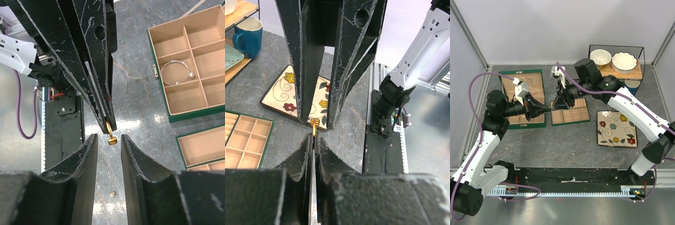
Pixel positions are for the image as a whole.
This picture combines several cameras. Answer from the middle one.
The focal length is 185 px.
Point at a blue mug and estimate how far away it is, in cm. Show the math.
Position in the image: (248, 35)
Opposite edges: (233, 35), (261, 38)
Size in pixels = sqrt((261 - 233)^2 + (38 - 35)^2) = 28 px
True size: about 8.6 cm
Distance from the camera = focal length * true size / size in pixels = 185 * 8.6 / 28 = 56.8 cm
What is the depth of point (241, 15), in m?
0.494
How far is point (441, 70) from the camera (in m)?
0.774
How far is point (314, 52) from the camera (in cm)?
14.6
